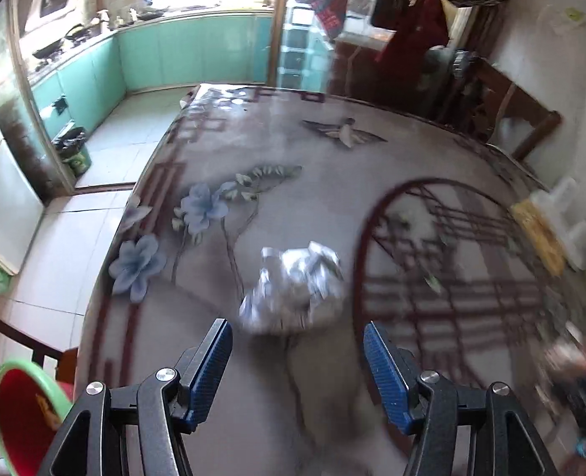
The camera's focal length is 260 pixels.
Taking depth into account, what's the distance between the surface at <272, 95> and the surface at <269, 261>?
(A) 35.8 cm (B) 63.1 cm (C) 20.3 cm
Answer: (A) 35.8 cm
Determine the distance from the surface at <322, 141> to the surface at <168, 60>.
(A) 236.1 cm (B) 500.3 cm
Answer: (A) 236.1 cm
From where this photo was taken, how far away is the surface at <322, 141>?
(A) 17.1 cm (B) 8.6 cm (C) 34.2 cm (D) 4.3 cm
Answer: (C) 34.2 cm
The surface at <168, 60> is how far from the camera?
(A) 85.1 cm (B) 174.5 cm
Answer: (B) 174.5 cm
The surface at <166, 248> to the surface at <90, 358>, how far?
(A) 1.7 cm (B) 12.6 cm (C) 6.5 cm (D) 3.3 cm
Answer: (B) 12.6 cm
